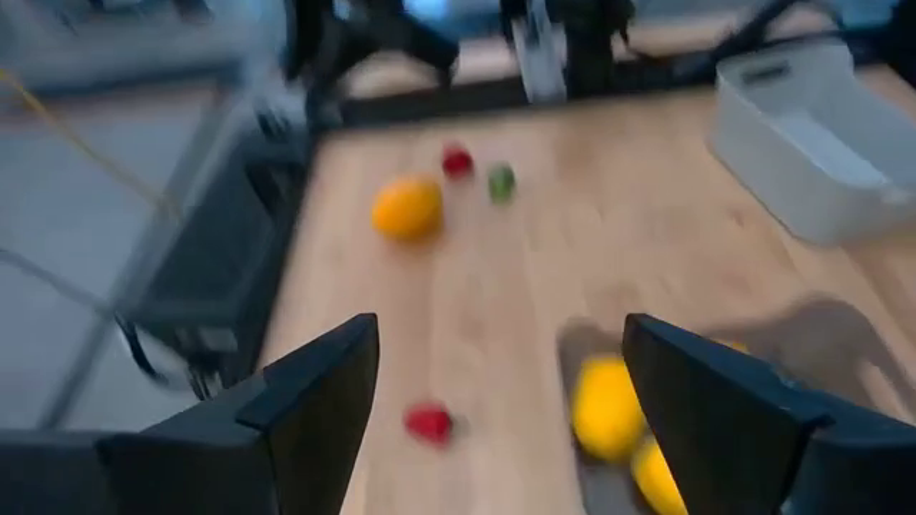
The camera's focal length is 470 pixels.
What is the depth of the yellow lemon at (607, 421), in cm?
31.2
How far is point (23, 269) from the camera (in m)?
1.823
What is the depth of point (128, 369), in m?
1.453
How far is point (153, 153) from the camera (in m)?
2.215
